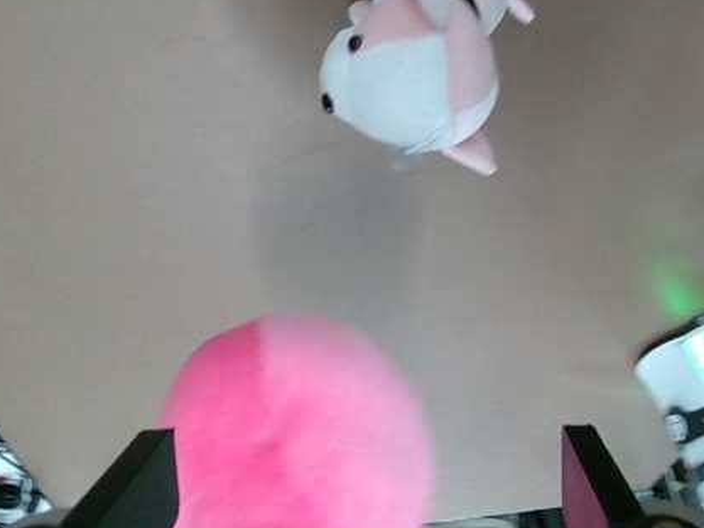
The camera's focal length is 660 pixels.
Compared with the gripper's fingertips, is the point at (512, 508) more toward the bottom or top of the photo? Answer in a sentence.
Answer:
The point at (512, 508) is closer to the bottom edge than the gripper's fingertips.
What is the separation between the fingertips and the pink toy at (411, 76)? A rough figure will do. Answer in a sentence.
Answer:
The fingertips are 262 millimetres from the pink toy at (411, 76).
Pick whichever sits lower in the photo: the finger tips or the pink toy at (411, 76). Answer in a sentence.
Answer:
In the photo, the finger tips appear lower than the pink toy at (411, 76).
